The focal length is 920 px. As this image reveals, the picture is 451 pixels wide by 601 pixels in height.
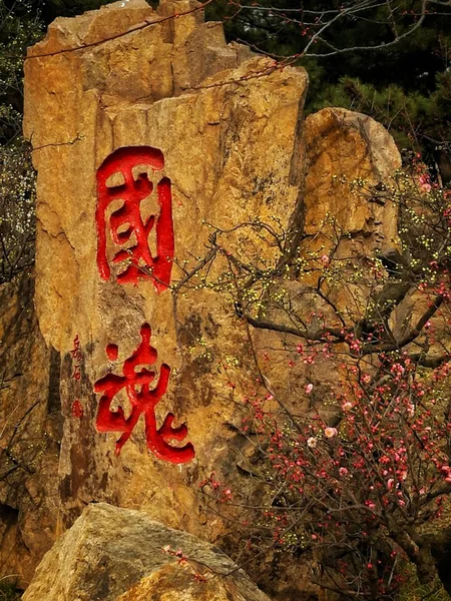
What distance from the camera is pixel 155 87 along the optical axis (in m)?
6.19

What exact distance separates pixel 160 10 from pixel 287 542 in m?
3.64

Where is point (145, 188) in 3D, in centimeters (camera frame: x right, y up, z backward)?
(-51, 72, -591)

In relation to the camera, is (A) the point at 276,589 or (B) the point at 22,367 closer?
(A) the point at 276,589

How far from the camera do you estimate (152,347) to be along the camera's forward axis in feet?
19.0

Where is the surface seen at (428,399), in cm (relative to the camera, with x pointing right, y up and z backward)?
(116, -57, -529)

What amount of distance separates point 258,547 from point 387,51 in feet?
28.0

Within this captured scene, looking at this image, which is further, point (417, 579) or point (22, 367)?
point (22, 367)

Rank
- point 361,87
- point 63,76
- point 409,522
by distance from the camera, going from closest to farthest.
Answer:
point 409,522 < point 63,76 < point 361,87

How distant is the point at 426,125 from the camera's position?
10.8 m

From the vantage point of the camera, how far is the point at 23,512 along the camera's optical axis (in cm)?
680

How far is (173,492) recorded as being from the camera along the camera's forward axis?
5.57m

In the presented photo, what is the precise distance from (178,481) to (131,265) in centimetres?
139

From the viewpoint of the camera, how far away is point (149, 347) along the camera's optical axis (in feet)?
19.0

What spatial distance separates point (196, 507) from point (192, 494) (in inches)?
3.2

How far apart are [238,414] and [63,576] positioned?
145 cm

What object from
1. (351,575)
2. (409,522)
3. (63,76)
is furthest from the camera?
(63,76)

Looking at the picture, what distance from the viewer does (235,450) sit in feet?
17.9

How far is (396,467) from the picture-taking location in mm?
4395

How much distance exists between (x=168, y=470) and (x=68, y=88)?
2649mm

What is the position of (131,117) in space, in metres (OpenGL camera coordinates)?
(-0.60, 1.18, -5.96)

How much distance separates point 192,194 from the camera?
5.76m
